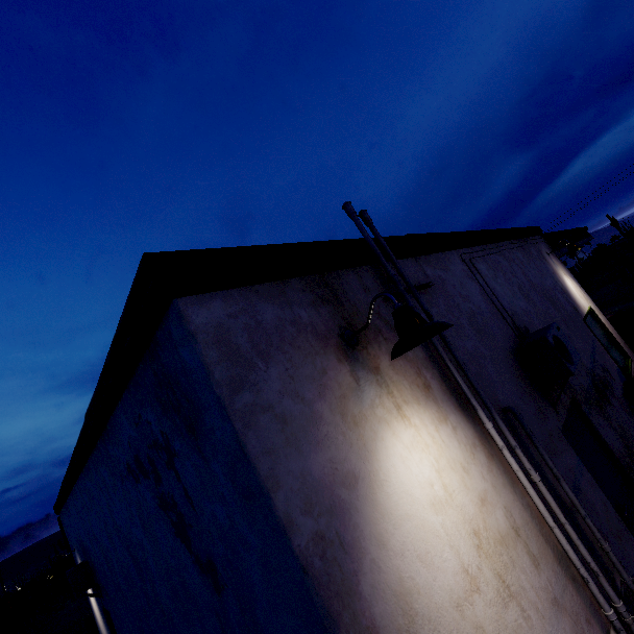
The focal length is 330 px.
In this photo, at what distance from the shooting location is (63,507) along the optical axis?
9.35m

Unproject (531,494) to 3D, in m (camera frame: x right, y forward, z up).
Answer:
(1.78, 2.77, -1.48)

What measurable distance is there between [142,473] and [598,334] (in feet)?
31.4

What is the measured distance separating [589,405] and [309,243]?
5051 mm

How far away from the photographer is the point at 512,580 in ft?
7.56

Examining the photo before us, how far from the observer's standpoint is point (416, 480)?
2255mm

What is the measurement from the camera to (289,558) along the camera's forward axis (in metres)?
1.62

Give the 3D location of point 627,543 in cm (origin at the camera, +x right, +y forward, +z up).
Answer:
(328, 351, -240)

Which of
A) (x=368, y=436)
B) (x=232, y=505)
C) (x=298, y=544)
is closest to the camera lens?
(x=298, y=544)

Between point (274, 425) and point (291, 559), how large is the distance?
63 centimetres

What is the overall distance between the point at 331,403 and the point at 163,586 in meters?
3.09

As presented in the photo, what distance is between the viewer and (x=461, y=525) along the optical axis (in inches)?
90.0

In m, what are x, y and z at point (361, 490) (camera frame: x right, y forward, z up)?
(0.26, 1.97, -1.03)

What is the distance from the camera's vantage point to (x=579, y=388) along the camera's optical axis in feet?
16.6

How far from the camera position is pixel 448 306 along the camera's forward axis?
152 inches

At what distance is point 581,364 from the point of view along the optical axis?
5.72 m

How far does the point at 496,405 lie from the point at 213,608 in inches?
120

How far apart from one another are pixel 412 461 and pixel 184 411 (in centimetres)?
157

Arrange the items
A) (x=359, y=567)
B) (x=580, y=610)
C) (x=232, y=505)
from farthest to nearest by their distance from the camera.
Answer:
1. (x=580, y=610)
2. (x=232, y=505)
3. (x=359, y=567)

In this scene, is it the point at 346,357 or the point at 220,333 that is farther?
the point at 346,357

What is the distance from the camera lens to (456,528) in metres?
2.25

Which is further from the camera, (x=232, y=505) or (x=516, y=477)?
(x=516, y=477)

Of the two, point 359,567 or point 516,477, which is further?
point 516,477
